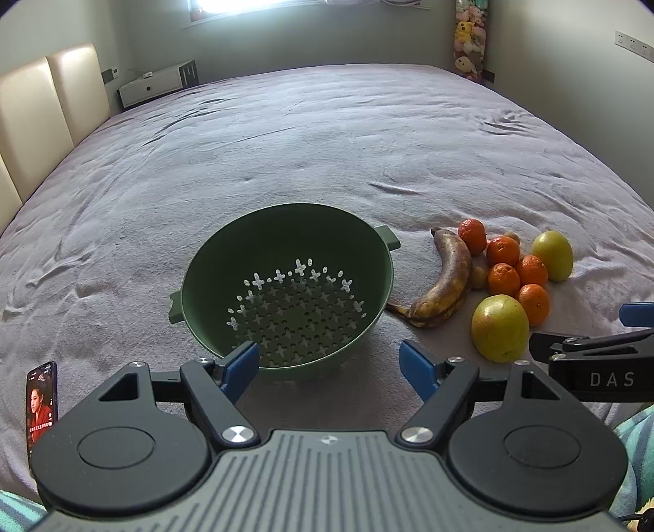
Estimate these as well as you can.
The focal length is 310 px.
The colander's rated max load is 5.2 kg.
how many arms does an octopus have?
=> eight
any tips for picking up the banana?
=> Grip it gently around the middle, since it looks very ripe and could bruise or split.
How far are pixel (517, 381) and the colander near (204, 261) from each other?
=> I get 29.1 centimeters.
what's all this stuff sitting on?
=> a bed with a grey cover
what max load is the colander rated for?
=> 5.2 kg
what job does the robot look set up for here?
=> probably putting fruit in the colander
